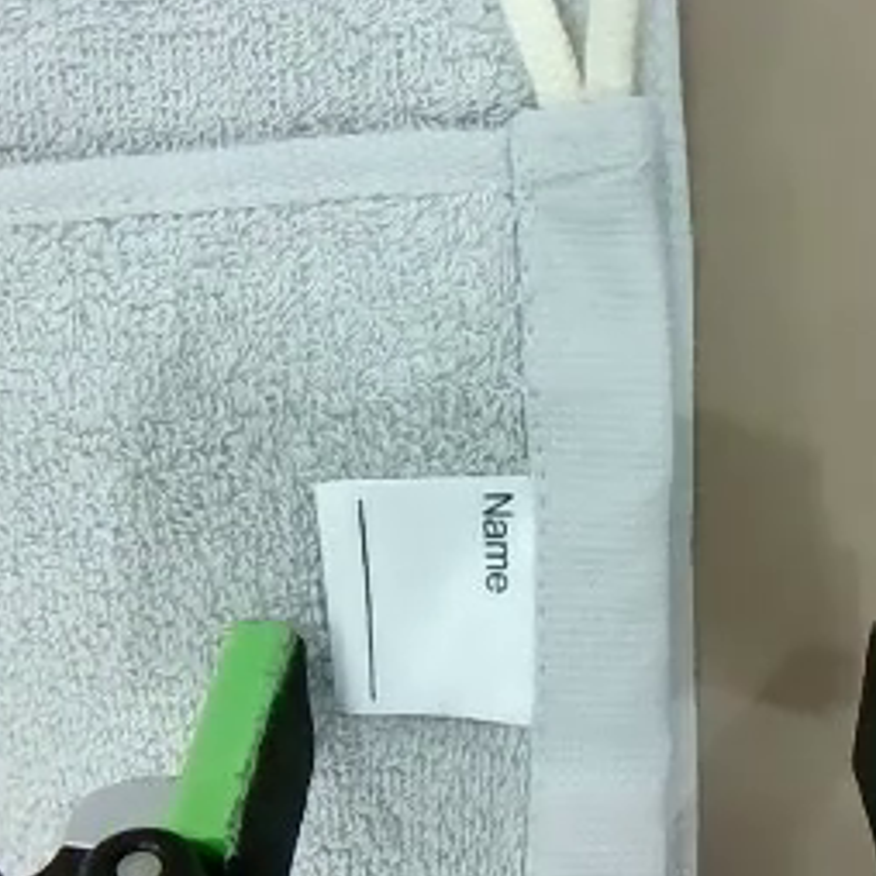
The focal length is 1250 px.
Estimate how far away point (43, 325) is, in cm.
15.5
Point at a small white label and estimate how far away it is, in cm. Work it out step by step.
Location: (429, 556)
Edges: (329, 600), (532, 600)
Apparent size = 532 − 329 = 203 px
Actual size ≈ 2.6 cm
Depth = focal length × actual size / apparent size = 1250 × 2.6 / 203 = 16.0 cm
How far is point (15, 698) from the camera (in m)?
0.17
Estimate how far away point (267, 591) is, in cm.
15.9
